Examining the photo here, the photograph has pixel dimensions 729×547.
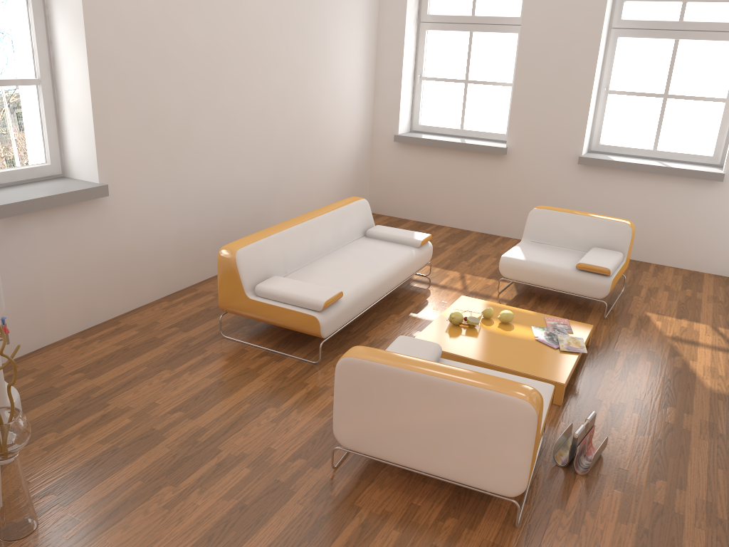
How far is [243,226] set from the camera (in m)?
5.76

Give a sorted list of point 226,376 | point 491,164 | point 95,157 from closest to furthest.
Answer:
point 226,376
point 95,157
point 491,164

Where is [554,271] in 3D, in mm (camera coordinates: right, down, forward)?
(1546, -14, 5124)

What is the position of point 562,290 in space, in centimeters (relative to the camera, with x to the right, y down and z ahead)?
(160, 14, 513)

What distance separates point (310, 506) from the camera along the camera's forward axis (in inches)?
112

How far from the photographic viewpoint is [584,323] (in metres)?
4.55

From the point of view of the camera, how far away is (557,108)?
6.53 metres

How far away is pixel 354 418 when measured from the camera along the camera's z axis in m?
2.89

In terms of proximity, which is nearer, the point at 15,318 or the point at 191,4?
the point at 15,318

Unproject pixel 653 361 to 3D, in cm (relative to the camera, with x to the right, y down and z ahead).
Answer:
(200, 61, 438)

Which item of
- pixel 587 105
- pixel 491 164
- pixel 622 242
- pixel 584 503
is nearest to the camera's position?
pixel 584 503

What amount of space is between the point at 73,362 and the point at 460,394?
2.60 metres

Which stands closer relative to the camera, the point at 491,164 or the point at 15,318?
the point at 15,318

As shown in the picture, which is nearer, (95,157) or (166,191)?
(95,157)

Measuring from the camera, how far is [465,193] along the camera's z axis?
23.8 ft

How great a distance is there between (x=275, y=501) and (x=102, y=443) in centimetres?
100

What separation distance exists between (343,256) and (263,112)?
163 centimetres

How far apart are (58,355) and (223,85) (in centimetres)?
248

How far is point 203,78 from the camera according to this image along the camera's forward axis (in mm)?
4931

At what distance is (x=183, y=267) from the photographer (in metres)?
5.16

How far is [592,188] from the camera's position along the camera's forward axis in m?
6.59

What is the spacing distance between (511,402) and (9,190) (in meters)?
3.32

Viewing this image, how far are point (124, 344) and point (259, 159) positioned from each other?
2.26 m
